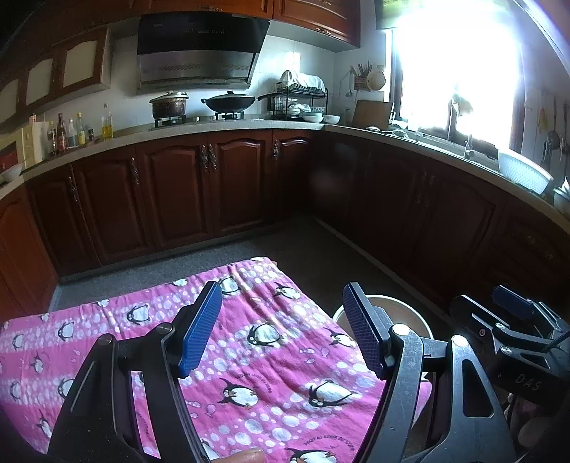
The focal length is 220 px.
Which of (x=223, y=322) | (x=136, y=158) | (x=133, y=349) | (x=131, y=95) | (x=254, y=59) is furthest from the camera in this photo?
(x=254, y=59)

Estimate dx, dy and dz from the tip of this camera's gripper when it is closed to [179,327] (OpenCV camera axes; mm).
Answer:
(-44, 6, -50)

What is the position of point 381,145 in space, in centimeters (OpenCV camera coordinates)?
(54.0, -47.9, 105.2)

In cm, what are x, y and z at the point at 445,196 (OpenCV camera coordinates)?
(75.7, -17.1, 80.6)

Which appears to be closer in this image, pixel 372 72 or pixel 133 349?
pixel 133 349

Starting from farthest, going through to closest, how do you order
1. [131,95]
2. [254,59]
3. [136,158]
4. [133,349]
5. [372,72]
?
[372,72] > [254,59] > [131,95] > [136,158] > [133,349]

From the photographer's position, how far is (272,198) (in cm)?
148.9

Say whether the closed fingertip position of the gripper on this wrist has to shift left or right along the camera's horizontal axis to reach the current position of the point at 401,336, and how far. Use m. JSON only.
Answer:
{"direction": "right", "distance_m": 0.048}

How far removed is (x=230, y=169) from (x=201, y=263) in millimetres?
593

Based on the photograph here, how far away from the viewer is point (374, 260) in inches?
51.43

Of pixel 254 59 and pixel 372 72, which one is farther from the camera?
pixel 372 72

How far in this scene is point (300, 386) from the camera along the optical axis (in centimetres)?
24.7

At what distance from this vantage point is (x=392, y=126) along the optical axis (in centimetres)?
145.5

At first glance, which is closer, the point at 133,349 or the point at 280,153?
the point at 133,349

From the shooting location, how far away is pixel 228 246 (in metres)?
1.447

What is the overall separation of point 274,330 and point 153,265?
46.30 inches

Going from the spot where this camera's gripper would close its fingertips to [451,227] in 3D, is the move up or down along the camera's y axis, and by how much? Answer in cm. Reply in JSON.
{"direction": "up", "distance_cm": 6.3}

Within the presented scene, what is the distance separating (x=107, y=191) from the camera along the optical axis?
892 mm

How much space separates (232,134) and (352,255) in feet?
3.492

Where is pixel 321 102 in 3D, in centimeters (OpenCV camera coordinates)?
(36.4, -122.1, 176.4)

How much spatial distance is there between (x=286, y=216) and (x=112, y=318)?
1.396m

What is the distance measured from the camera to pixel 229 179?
4.141ft

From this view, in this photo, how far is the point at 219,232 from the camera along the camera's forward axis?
4.570ft

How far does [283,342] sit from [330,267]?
40.77 inches

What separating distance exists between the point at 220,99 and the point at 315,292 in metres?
1.296

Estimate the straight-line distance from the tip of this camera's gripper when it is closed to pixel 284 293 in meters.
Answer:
0.291

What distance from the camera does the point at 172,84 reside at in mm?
1184
